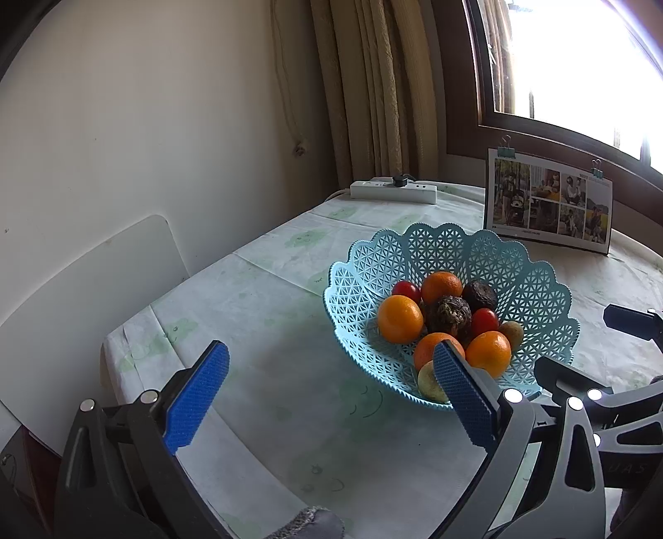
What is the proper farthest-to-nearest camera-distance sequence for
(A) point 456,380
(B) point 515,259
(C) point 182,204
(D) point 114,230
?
(C) point 182,204 > (D) point 114,230 > (B) point 515,259 > (A) point 456,380

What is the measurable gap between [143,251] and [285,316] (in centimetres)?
47.1

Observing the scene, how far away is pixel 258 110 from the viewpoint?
2.019 feet

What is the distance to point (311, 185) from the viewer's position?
853 millimetres

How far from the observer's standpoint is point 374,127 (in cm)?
71.2

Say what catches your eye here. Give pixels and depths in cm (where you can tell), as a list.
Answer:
- white power strip (393,191): 49.6 cm
- light blue lattice basket (534,286): 18.7 cm
- photo collage card (548,201)

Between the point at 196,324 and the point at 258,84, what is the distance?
69.0 centimetres

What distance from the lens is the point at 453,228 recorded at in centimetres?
26.0

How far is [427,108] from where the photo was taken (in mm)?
627

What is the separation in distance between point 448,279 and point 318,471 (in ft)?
0.616

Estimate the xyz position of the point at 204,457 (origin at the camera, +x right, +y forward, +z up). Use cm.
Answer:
(-9.0, 13.0, -13.3)

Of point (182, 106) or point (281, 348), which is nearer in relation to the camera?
point (281, 348)

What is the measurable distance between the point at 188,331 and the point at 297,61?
84.0 centimetres

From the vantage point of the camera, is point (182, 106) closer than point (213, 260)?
Yes

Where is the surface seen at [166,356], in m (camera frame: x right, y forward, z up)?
(-0.168, 0.213, -0.087)

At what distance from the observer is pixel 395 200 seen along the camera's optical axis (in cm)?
50.0

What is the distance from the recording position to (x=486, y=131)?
0.618m

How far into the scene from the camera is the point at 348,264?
23.2 centimetres
